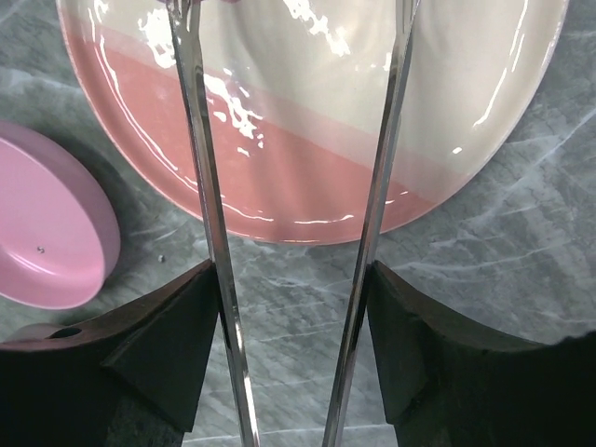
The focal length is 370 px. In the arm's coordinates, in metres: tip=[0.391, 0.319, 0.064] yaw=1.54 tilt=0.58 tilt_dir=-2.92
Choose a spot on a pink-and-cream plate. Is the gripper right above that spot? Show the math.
Pink-and-cream plate: at (296, 74)
Where the gripper would land: (306, 237)
Offset right in the picture ≈ -0.005 m
Offset up in the picture ≈ 0.076 m
Picture right, in the arm's axes = (cos(yaw), sin(yaw)) = (cos(1.54), sin(1.54)) = (0.031, 1.000)
Picture up, in the arm's axes = (-sin(yaw), cos(yaw)) = (-1.000, 0.031)
Move = offset right × picture right + offset up × picture up = -0.005 × (0.031, 1.000) + 0.076 × (-1.000, 0.031) = (-0.076, -0.003) m
Goal = tip + move = (0.391, 0.319) + (-0.076, -0.003) = (0.315, 0.316) m
Distance to move = √((-0.076)² + (-0.003)²) = 0.076 m
Lined up (within 0.02 m)? 0.076 ≥ 0.02, so no
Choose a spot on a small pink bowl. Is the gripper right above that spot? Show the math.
Small pink bowl: at (59, 223)
Where the gripper would land: (306, 237)
Offset right in the picture ≈ -0.148 m
Offset up in the picture ≈ -0.002 m
Picture right, in the arm's axes = (cos(yaw), sin(yaw)) = (cos(1.54), sin(1.54)) = (0.031, 1.000)
Picture up, in the arm's axes = (-sin(yaw), cos(yaw)) = (-1.000, 0.031)
Move = offset right × picture right + offset up × picture up = -0.148 × (0.031, 1.000) + (-0.002) × (-1.000, 0.031) = (-0.003, -0.148) m
Goal = tip + move = (0.391, 0.319) + (-0.003, -0.148) = (0.388, 0.171) m
Distance to move = √((-0.003)² + (-0.148)²) = 0.148 m
Lined up (within 0.02 m)? 0.148 ≥ 0.02, so no
